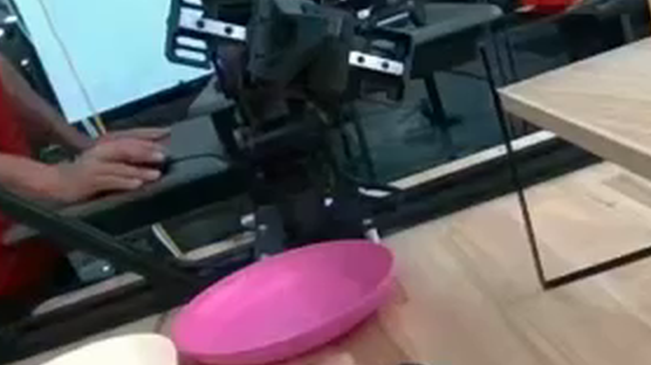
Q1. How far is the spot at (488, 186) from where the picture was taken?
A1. roughly 78.4 centimeters

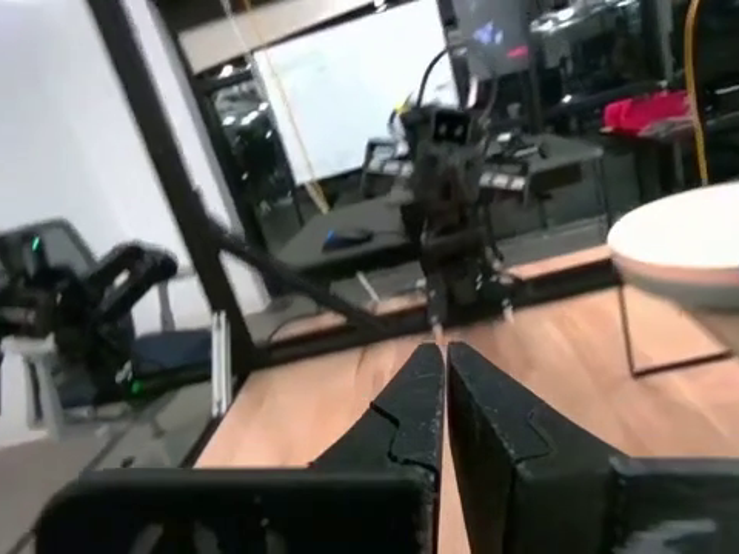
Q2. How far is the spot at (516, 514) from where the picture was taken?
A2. roughly 5.9 centimeters

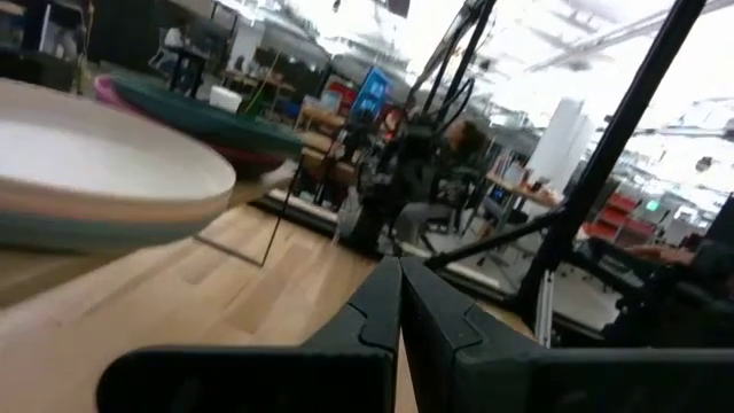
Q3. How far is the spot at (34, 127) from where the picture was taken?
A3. roughly 26.6 centimeters

